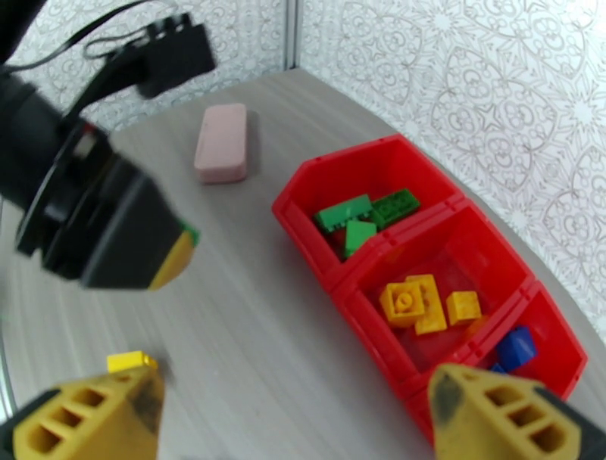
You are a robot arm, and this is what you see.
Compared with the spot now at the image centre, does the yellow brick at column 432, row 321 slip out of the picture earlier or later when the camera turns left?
Earlier
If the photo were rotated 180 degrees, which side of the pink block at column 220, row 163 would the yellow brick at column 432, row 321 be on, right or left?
Left
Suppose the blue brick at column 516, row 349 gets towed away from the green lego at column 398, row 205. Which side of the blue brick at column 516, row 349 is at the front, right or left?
Right
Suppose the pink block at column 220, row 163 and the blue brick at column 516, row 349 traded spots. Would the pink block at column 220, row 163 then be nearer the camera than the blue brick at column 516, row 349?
Yes
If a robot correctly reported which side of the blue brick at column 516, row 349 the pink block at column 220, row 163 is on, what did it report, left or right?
Left
